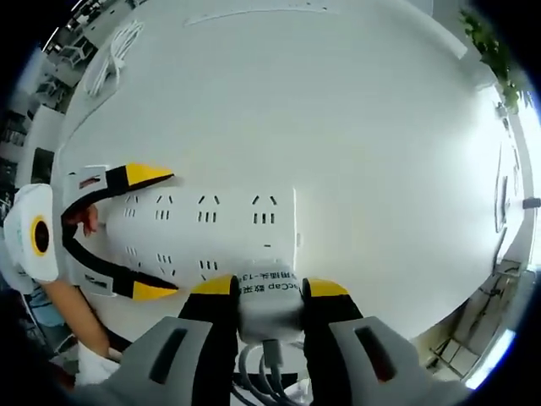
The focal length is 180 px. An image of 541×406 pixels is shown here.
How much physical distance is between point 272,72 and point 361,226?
19.6cm

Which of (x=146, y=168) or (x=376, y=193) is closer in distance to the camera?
(x=146, y=168)

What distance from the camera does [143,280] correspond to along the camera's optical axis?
123 millimetres

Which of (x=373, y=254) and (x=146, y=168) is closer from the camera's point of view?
(x=146, y=168)

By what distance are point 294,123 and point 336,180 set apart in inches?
2.75

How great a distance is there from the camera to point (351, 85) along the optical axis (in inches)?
6.55

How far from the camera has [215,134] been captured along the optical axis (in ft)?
0.55

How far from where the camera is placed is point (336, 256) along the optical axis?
15.9 centimetres

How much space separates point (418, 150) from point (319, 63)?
164mm

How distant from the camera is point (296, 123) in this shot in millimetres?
166

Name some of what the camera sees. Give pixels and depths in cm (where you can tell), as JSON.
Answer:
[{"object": "power strip", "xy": [220, 228], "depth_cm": 13.6}, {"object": "coiled white cable", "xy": [114, 59]}, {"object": "white charger", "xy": [269, 300], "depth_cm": 8.3}]

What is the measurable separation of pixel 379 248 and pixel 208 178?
0.618 ft

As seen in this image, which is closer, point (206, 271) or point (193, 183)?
point (206, 271)

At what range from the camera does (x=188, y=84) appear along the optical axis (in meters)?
0.17

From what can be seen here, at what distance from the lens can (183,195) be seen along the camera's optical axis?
138 millimetres

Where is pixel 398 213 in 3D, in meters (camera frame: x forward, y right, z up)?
(0.159, 0.140, -0.013)

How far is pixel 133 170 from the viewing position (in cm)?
12.6

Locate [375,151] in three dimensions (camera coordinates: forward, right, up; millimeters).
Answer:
(162, 113, 54)
